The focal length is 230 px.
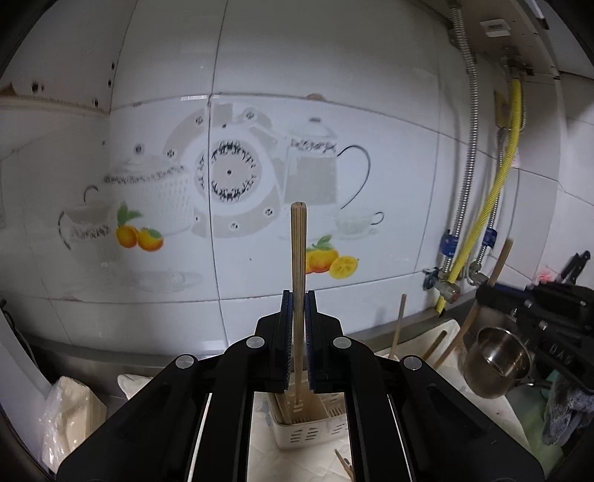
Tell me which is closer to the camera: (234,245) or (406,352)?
(234,245)

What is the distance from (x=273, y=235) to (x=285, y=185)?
61 mm

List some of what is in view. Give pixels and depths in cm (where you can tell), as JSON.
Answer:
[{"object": "chopstick", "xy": [298, 252]}, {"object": "holder", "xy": [308, 426], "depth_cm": 20.2}]

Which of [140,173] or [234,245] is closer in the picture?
[140,173]

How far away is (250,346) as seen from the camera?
72mm

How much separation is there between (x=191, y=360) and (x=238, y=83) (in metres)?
0.245

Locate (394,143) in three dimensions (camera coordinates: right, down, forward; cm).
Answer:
(12.9, -13.0, 27.1)

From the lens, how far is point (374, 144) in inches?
10.38

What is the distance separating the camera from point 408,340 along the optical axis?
416mm

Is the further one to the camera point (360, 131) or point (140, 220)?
point (360, 131)

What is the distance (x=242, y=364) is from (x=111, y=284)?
0.943ft

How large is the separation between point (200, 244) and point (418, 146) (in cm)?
32.5

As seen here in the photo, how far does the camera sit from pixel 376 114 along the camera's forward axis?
0.249 m

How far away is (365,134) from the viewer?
256 mm

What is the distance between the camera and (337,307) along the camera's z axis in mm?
349

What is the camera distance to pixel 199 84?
18.2 cm

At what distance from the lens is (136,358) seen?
0.863ft

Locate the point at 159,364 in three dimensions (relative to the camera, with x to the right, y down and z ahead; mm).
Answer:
(-218, 195, 268)
